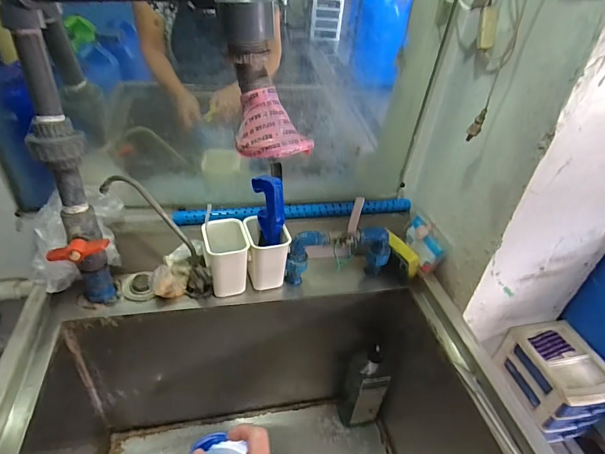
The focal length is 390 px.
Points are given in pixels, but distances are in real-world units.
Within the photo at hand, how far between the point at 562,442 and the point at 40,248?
104.9 cm

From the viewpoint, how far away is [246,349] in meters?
0.861

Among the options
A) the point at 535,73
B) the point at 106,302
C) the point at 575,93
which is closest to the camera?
the point at 575,93

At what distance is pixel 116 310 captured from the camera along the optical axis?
27.06 inches

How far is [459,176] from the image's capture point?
2.340 feet

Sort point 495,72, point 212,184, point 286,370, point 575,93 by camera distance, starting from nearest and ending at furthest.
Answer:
point 575,93, point 495,72, point 212,184, point 286,370

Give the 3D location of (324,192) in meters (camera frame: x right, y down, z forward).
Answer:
(0.045, -0.071, 0.814)

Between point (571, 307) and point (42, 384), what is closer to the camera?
point (42, 384)

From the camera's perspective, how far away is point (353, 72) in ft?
2.202

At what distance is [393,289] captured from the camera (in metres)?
0.796

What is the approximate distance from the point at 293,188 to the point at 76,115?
40.0 cm

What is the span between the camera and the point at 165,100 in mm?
1304

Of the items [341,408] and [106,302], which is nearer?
[106,302]

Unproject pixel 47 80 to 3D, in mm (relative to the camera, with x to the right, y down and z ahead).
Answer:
(-345, -198, 531)

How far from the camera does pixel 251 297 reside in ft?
2.428

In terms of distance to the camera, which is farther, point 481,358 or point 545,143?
point 481,358

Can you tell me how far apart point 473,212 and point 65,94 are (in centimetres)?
70.7

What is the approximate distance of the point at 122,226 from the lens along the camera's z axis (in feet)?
2.459

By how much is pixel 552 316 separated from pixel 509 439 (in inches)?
15.03

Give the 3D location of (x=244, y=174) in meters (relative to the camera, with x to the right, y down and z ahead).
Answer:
(-0.116, -0.105, 0.784)

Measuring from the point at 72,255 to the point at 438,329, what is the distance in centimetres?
61.5

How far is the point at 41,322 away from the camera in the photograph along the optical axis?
63.6 centimetres

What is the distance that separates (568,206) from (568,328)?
35.1 cm
